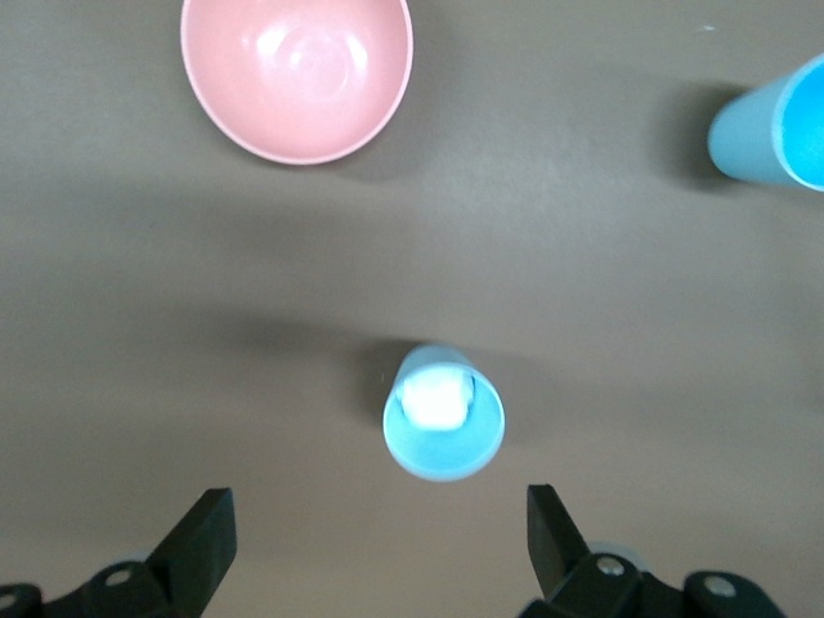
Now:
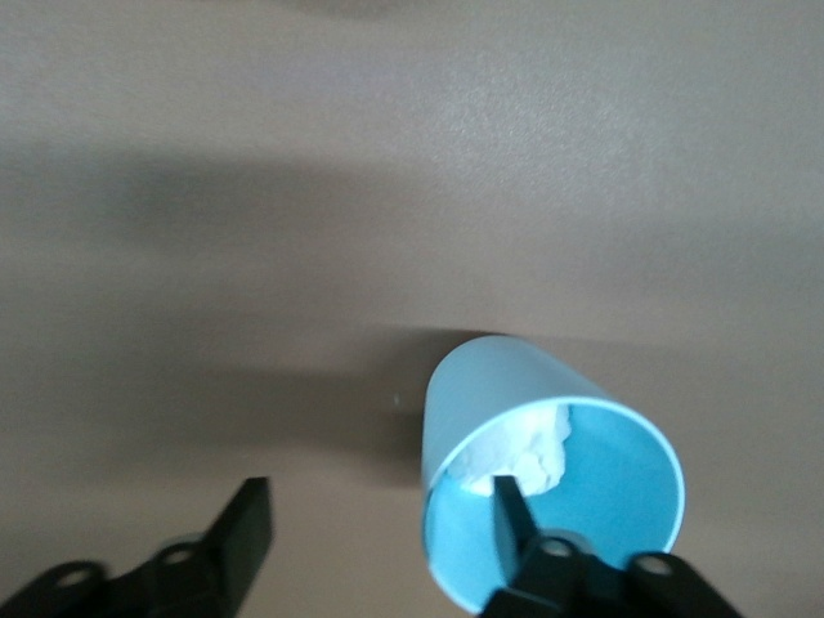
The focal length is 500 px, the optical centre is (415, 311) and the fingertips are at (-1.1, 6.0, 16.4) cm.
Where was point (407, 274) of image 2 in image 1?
[390, 301]
